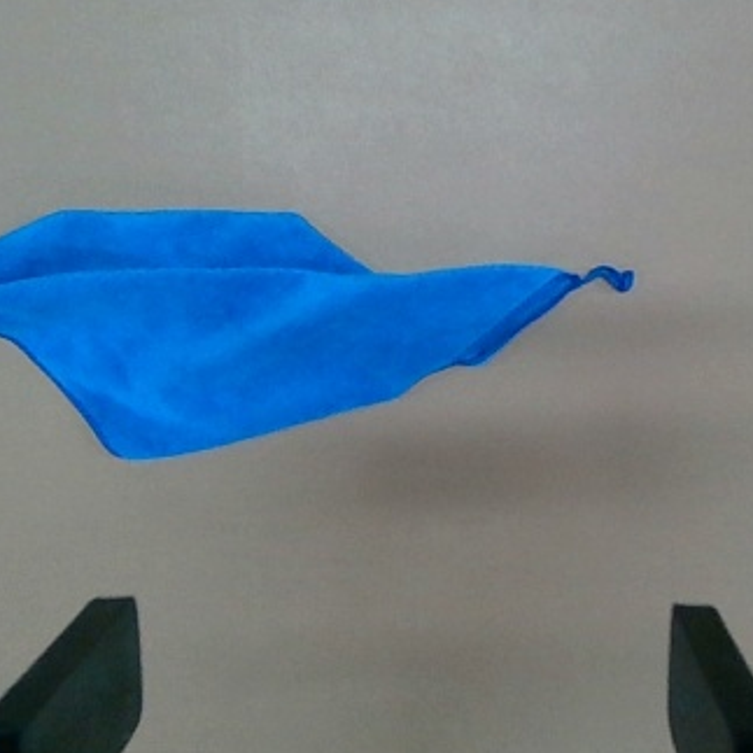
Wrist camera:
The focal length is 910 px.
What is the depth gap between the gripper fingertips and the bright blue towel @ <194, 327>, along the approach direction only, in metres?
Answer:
0.386 metres forward.
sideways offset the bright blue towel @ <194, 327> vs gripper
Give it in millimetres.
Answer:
Should be 154 millimetres to the left.
